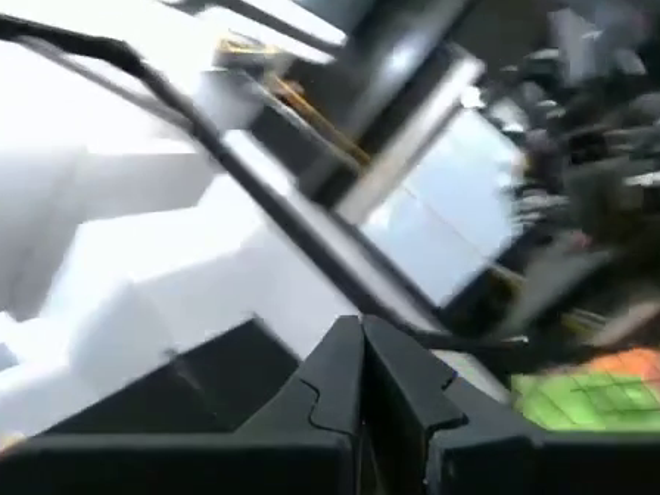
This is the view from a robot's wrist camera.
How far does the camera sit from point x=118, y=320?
Estimated at 331.7 centimeters.
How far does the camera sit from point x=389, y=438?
Estimated at 7.9 centimeters.
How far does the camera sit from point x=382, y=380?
Estimated at 8.2 centimeters.
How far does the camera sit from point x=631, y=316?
Estimated at 78.3 centimeters.
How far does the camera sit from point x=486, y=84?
Estimated at 360.0 centimeters.
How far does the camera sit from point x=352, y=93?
Estimated at 407.7 centimeters.
